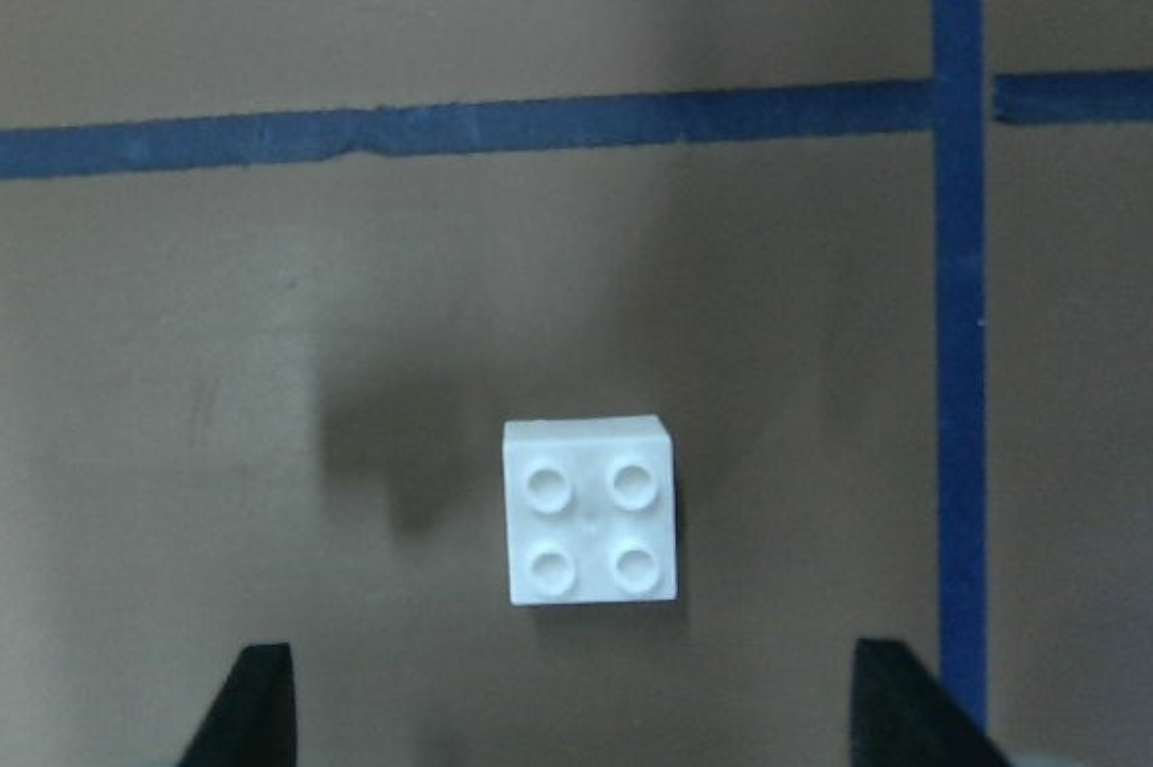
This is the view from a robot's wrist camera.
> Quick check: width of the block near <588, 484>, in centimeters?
3.2
